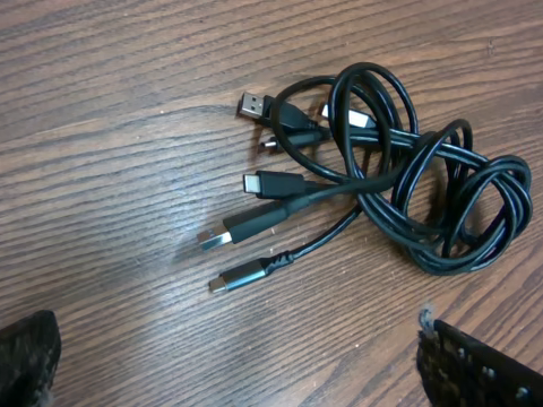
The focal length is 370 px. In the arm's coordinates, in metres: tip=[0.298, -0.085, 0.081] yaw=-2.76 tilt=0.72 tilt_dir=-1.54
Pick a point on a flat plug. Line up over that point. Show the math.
Flat plug: pixel (215, 240)
Where the gripper would land: (187, 309)
Gap right in the image ≈ 0.003 m
Gap up in the image ≈ 0.029 m
Image right, in the arm's axes = (cos(yaw), sin(yaw)) = (cos(-2.76), sin(-2.76)) = (-0.928, -0.372)
Image up, in the arm's axes = (-sin(yaw), cos(yaw)) = (0.372, -0.928)
Move = gap right * image right + gap up * image up = 0.003 * (-0.928, -0.372) + 0.029 * (0.372, -0.928) = (0.008, -0.028) m
New position = tip + move = (0.298, -0.085) + (0.008, -0.028) = (0.306, -0.113) m
Distance to move = sqrt(0.008^2 + (-0.028)^2) = 0.029 m
Lined up already (within 0.02 m)? 0.029 >= 0.02, so no
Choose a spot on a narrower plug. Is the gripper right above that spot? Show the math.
Narrower plug: pixel (258, 183)
Where the gripper would land: (187, 309)
Gap right in the image ≈ 0.019 m
Gap up in the image ≈ 0.054 m
Image right, in the arm's axes = (cos(yaw), sin(yaw)) = (cos(-2.76), sin(-2.76)) = (-0.928, -0.372)
Image up, in the arm's axes = (-sin(yaw), cos(yaw)) = (0.372, -0.928)
Move = gap right * image right + gap up * image up = 0.019 * (-0.928, -0.372) + 0.054 * (0.372, -0.928) = (0.002, -0.057) m
New position = tip + move = (0.298, -0.085) + (0.002, -0.057) = (0.300, -0.142) m
Distance to move = sqrt(0.002^2 + (-0.057)^2) = 0.057 m
Lined up (within 0.02 m)? 0.057 >= 0.02, so no
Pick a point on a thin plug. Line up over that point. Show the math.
Thin plug: pixel (226, 283)
Where the gripper would land: (187, 309)
Gap right in the image ≈ 0.018 m
Gap up in the image ≈ 0.012 m
Image right, in the arm's axes = (cos(yaw), sin(yaw)) = (cos(-2.76), sin(-2.76)) = (-0.928, -0.372)
Image up, in the arm's axes = (-sin(yaw), cos(yaw)) = (0.372, -0.928)
Move = gap right * image right + gap up * image up = 0.018 * (-0.928, -0.372) + 0.012 * (0.372, -0.928) = (-0.012, -0.018) m
New position = tip + move = (0.298, -0.085) + (-0.012, -0.018) = (0.286, -0.103) m
Distance to move = sqrt((-0.012)^2 + (-0.018)^2) = 0.022 m
Lined up already (within 0.02 m)? 0.022 >= 0.02, so no
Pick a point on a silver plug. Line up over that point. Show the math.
Silver plug: pixel (251, 105)
Where the gripper would land: (187, 309)
Gap right in the image ≈ 0.029 m
Gap up in the image ≈ 0.110 m
Image right, in the arm's axes = (cos(yaw), sin(yaw)) = (cos(-2.76), sin(-2.76)) = (-0.928, -0.372)
Image up, in the arm's axes = (-sin(yaw), cos(yaw)) = (0.372, -0.928)
Move = gap right * image right + gap up * image up = 0.029 * (-0.928, -0.372) + 0.110 * (0.372, -0.928) = (0.014, -0.113) m
New position = tip + move = (0.298, -0.085) + (0.014, -0.113) = (0.312, -0.198) m
Distance to move = sqrt(0.014^2 + (-0.113)^2) = 0.114 m
Lined up already (within 0.02 m)? 0.114 >= 0.02, so no
